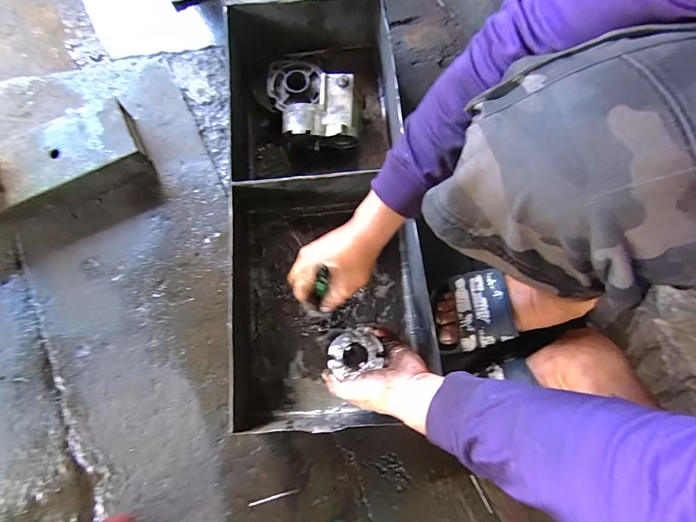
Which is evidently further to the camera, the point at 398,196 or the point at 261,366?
the point at 261,366

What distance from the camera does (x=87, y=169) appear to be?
582 mm

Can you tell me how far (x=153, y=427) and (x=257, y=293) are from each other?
26.0cm

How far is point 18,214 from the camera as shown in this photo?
60.5cm

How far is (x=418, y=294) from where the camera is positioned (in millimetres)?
540

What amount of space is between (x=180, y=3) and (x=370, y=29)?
42.5 cm

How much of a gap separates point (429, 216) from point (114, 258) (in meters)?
0.577

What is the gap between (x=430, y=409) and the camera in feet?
1.289

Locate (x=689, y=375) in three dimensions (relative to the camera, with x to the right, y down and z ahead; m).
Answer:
(0.545, 0.182, 0.624)

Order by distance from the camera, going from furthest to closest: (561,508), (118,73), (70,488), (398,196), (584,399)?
(118,73) → (70,488) → (398,196) → (584,399) → (561,508)

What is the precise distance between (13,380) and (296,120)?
62.8 centimetres

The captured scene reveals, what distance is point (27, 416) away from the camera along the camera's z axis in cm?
55.3

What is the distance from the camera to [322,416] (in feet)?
1.786

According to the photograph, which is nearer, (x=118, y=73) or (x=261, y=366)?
(x=261, y=366)

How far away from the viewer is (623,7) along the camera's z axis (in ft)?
0.756

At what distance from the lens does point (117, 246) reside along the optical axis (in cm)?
62.1

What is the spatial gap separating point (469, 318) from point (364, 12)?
0.546 meters

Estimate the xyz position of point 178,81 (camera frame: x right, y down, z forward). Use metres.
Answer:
(-0.343, -0.361, 0.698)

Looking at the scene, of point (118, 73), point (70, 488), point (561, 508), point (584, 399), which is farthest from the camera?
point (118, 73)

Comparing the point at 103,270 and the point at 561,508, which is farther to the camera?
the point at 103,270

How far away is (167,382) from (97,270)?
0.763 feet

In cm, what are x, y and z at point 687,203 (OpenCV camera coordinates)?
(17.4, -3.0, 19.7)

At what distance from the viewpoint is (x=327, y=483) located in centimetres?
55.9
